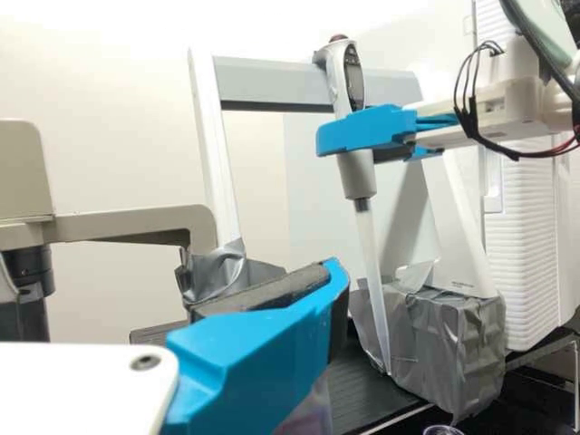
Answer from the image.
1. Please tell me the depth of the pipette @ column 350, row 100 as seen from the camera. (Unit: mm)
about 406 mm
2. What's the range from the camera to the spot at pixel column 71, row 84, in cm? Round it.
about 102 cm
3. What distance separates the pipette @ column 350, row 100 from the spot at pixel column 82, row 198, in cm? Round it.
about 86 cm
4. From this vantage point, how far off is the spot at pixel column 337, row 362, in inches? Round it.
about 22 in
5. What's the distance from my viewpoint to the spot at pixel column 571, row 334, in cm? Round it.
about 61 cm
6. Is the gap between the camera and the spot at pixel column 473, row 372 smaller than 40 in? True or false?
true
